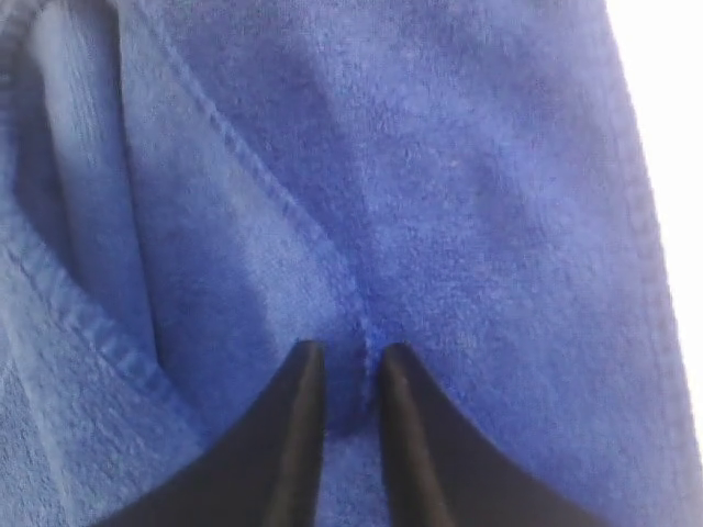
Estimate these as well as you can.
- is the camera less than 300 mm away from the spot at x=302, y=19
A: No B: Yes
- B
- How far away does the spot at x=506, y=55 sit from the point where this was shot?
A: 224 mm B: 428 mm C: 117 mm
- C
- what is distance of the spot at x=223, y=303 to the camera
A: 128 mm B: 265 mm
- A
